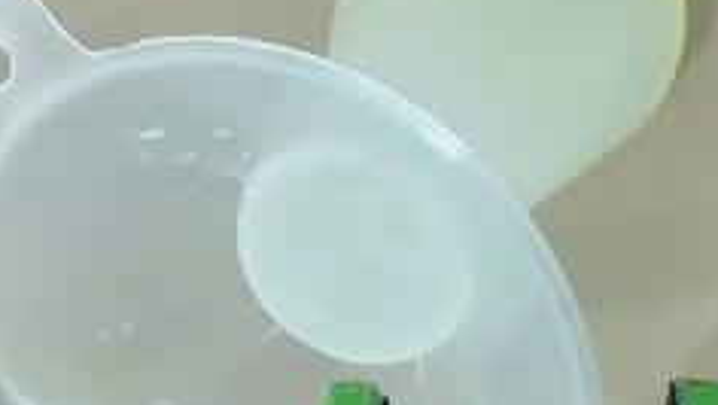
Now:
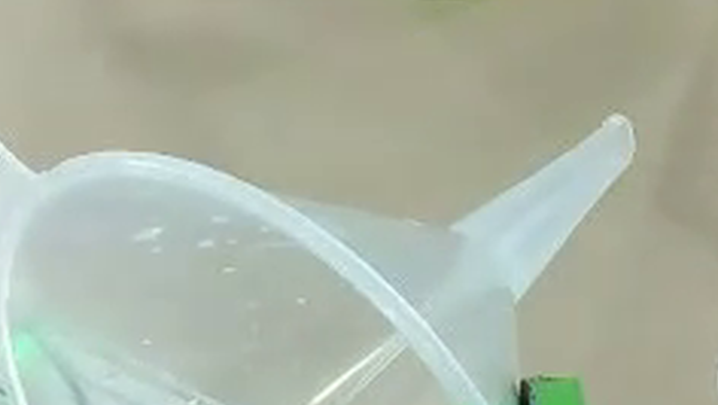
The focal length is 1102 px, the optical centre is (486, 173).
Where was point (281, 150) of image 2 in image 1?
hidden
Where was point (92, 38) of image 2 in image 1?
out of view
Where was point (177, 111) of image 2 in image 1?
hidden
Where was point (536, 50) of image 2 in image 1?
[564, 229]
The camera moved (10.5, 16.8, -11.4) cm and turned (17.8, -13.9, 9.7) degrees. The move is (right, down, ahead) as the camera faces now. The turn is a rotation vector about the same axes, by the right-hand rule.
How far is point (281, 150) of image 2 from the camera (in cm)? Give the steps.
Match in image 1: hidden, so can't triangulate
Estimated depth ≈ 50.3 cm
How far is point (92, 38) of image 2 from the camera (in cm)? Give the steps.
Match in image 1: out of view, so can't triangulate
Estimated depth ≈ 53.4 cm
